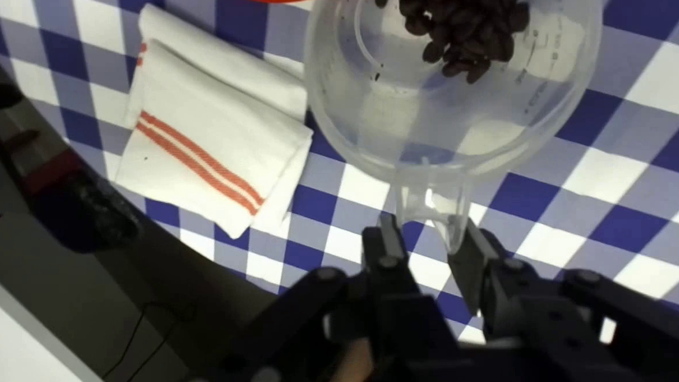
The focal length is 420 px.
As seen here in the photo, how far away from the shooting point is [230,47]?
331 millimetres

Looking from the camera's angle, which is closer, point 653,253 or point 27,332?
point 653,253

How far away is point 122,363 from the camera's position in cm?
177.4

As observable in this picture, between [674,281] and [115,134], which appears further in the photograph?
[115,134]

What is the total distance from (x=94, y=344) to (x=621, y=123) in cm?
196.0

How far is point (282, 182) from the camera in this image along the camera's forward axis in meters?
0.386

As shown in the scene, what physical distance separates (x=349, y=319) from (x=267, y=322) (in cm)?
2.8

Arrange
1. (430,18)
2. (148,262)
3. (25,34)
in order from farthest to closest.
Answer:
(148,262) > (25,34) > (430,18)

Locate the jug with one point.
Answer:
(380, 127)

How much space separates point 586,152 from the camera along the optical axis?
316 mm

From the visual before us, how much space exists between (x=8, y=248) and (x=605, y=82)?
1.973 meters

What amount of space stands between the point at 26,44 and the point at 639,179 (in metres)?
0.536

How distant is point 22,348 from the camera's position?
82.2cm

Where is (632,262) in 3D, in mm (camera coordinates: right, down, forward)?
(254, 63, 363)

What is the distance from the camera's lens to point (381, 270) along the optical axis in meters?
0.124

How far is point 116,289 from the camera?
1870 millimetres

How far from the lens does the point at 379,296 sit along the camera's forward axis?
10.8cm

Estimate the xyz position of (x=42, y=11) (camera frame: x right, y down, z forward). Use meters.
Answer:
(-0.253, -0.154, 0.369)
